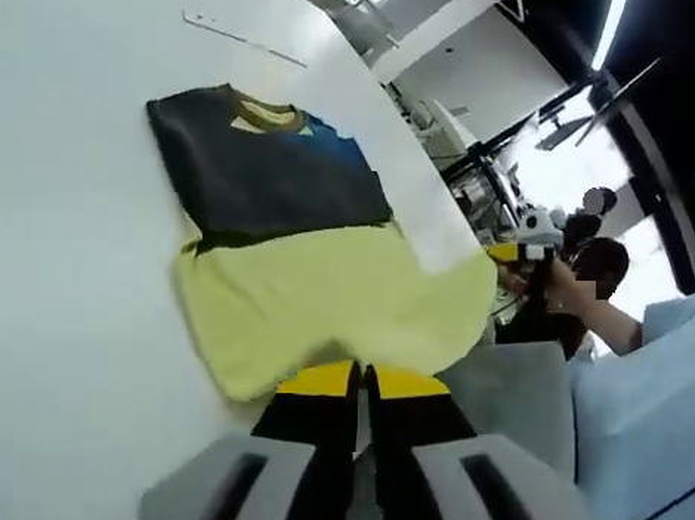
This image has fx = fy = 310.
[request] Tell which is farther away: point (136,325) or point (303,95).
[reply] point (303,95)
[request] What is the distance between the camera and point (593,154)?
[reply] 337.0 cm
[request] Which one is deeper in the image, point (238,83) or point (392,0)?
[reply] point (392,0)
[request] Point (518,367) and point (303,95): distance?
[reply] 52.0 cm
[request] What's the z-distance of point (533,95) from the camera?
[reply] 376.0 cm
[request] Straight-line distance, point (136,325) to point (392,0)?
[reply] 500.7 cm
[request] quick q: point (518,367) under 80 cm from the cam? (yes/no)
[reply] yes
